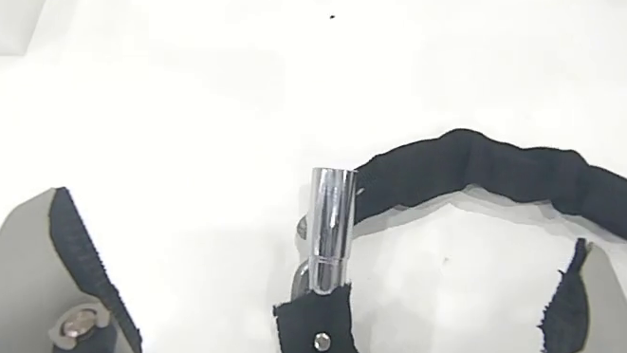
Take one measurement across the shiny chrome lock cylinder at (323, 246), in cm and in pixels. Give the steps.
Actual size ≈ 4.9 cm
Opposite edges: (318, 294), (333, 169)
Apparent size = √((333 - 318)² + (294 - 169)²) = 126 px
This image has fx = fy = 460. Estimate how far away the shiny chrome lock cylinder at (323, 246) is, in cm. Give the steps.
Depth = focal length × actual size / apparent size = 460 × 4.9 / 126 = 17.9 cm
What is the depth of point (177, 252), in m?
0.216
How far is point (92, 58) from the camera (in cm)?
26.1
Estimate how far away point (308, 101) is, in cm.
24.4
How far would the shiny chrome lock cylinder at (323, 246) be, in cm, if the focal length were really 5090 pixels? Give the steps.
Depth = focal length × actual size / apparent size = 5090 × 4.9 / 126 = 197.9 cm
